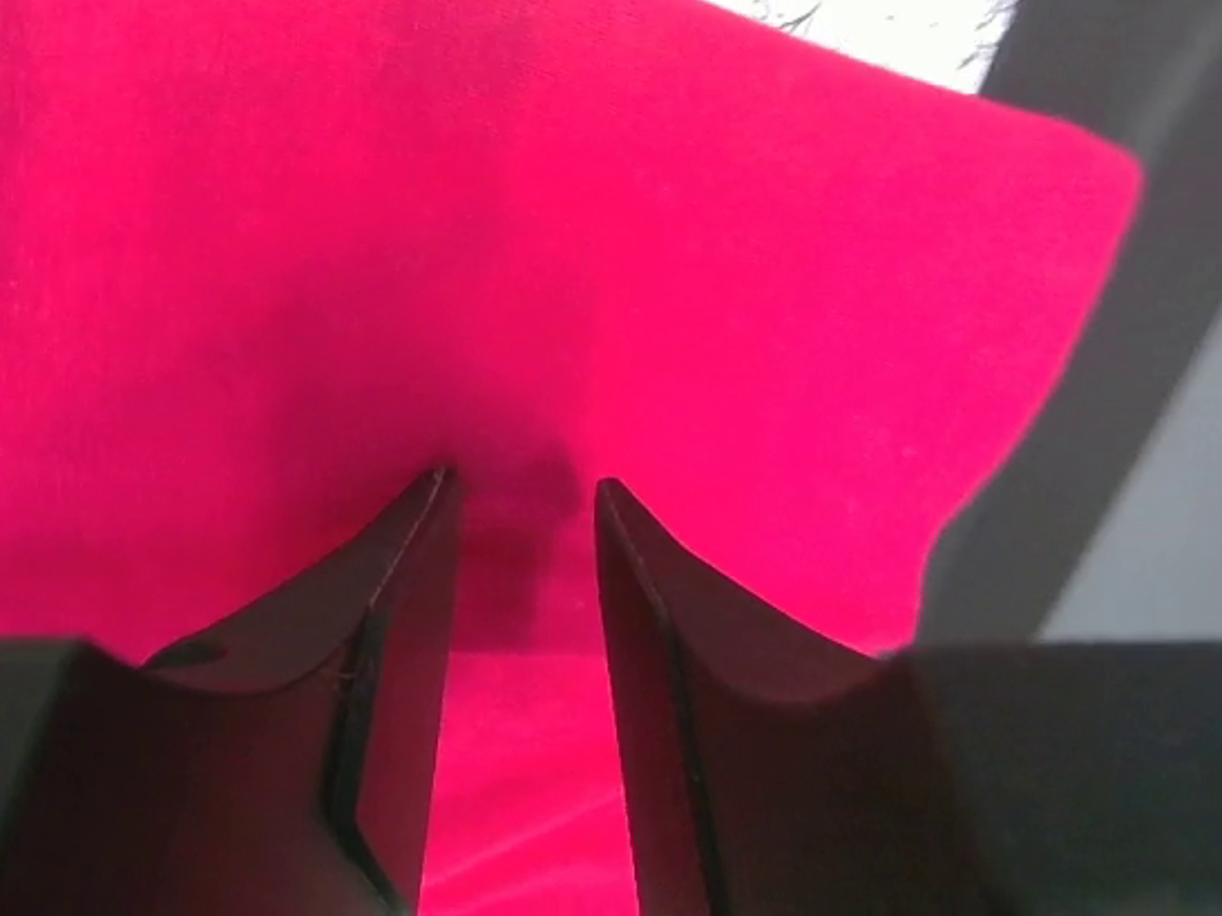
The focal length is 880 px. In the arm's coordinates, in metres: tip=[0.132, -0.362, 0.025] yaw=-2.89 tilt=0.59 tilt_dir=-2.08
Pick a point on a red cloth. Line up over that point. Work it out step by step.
Red cloth: pixel (264, 191)
Where the gripper would land: (504, 475)
Error right in the image ≈ -0.035 m
Error up in the image ≈ 0.053 m
Image right, in the arm's axes = (cos(yaw), sin(yaw)) = (cos(-2.89), sin(-2.89)) = (-0.969, -0.249)
Image up, in the arm's axes = (-sin(yaw), cos(yaw)) = (0.249, -0.969)
Move = error right × image right + error up × image up = -0.035 × (-0.969, -0.249) + 0.053 × (0.249, -0.969) = (0.047, -0.043) m
Goal = tip + move = (0.132, -0.362) + (0.047, -0.043) = (0.179, -0.405) m
Distance to move = √(0.047² + (-0.043)²) = 0.064 m
Lined up already (within 0.02 m)? 0.064 ≥ 0.02, so no
